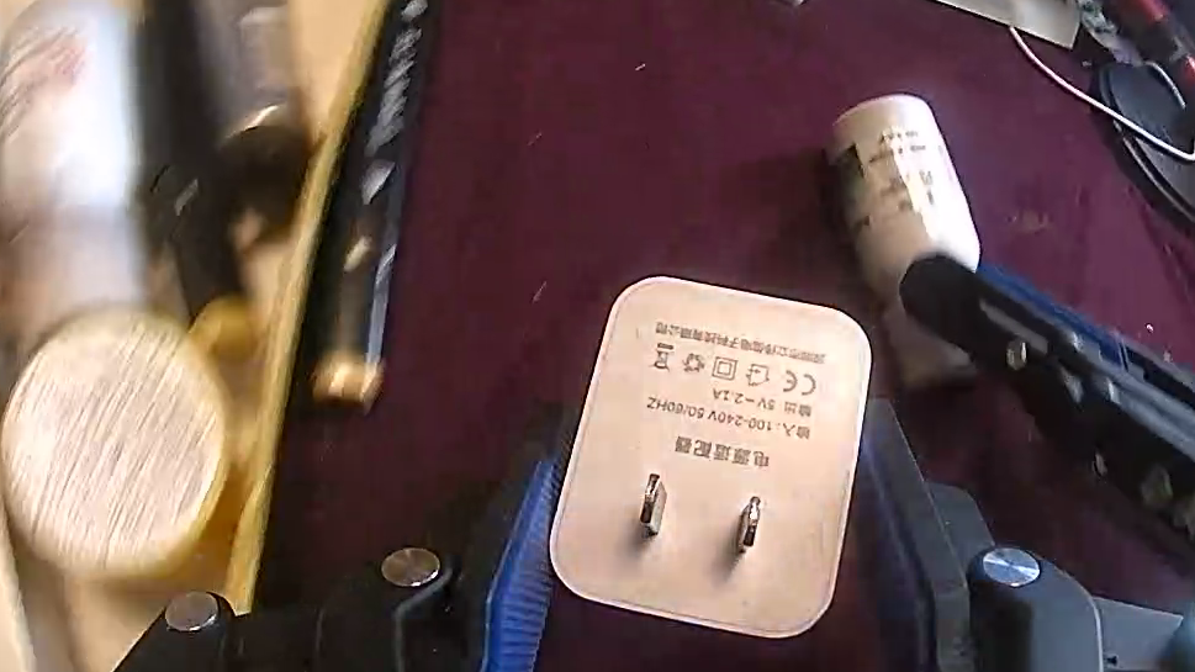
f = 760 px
Input: Does the white charger at x=717, y=433 measure wider than 50 millimeters across?
Output: No
Input: I want to know how far the white charger at x=717, y=433 is from the camera.
Output: Roughly 99 millimeters from the viewpoint.
